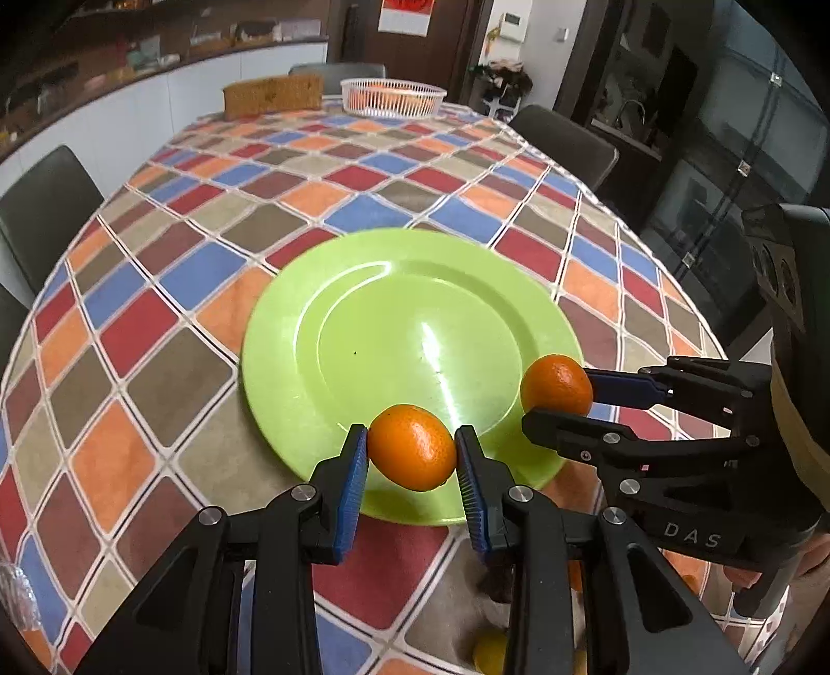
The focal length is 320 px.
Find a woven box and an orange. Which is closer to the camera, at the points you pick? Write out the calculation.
Woven box: pixel (292, 92), depth: about 53.7 cm
Orange: pixel (410, 446), depth: about 10.2 cm
Comparison: 10.2 < 53.7
Closer to the camera: orange
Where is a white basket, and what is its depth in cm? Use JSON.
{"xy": [370, 97], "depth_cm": 54.6}
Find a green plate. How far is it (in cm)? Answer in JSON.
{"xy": [378, 320], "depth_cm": 21.0}
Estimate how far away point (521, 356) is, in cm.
20.8
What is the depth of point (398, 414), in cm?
11.0
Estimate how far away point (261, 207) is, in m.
0.29
